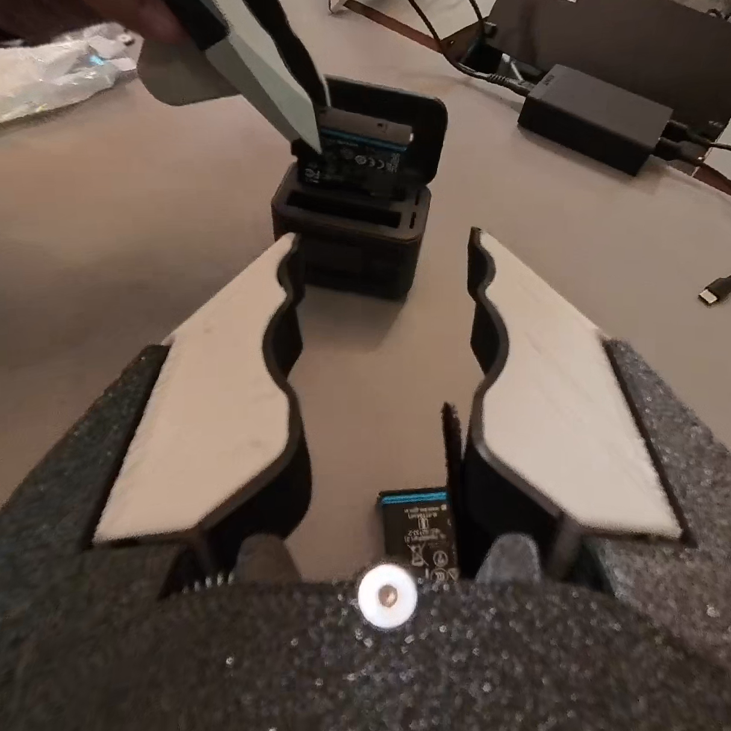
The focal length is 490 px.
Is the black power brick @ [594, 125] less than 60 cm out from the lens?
yes
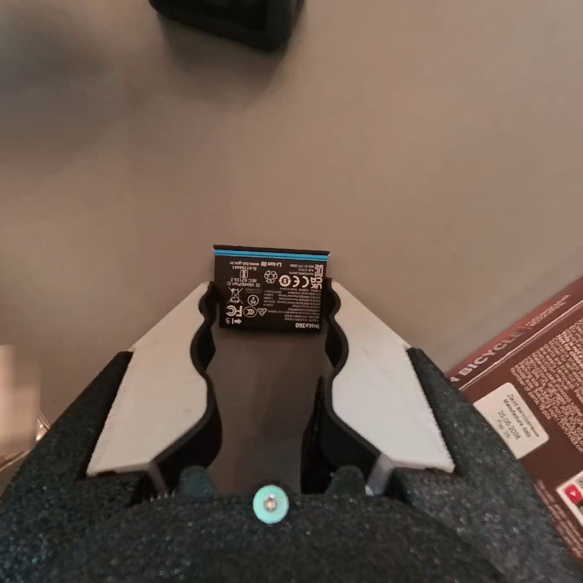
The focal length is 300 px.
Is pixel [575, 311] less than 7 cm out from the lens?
no
